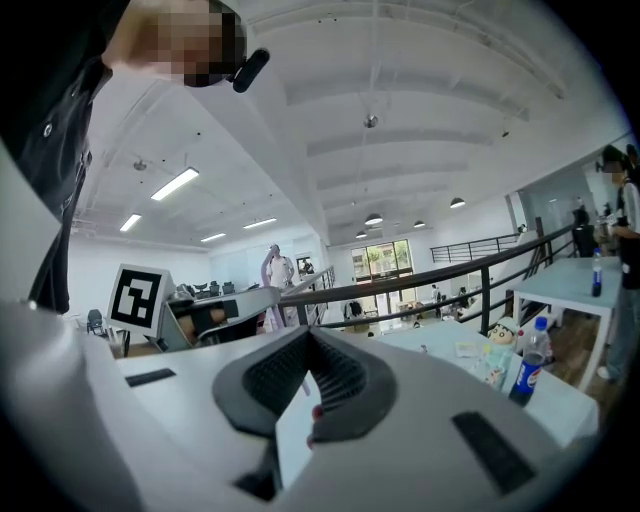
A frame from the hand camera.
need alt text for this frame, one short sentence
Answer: Fisheye view from a gripper in a bright white indoor space with a dark railing, tables and a few people.
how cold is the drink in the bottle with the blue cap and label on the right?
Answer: Can't tell temperature from a photo.
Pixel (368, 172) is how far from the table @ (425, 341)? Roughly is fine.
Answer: About 4.8 m, straight-line.
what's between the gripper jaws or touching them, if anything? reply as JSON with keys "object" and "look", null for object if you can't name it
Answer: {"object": null, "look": "something flat and whitish with small red spots at its edge, seen in the gap between the jaws; can't tell if it's actually gripped"}
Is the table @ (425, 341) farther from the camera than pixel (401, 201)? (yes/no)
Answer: No
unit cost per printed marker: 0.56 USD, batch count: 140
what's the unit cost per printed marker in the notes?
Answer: The unit cost is 0.56 USD per printed marker.
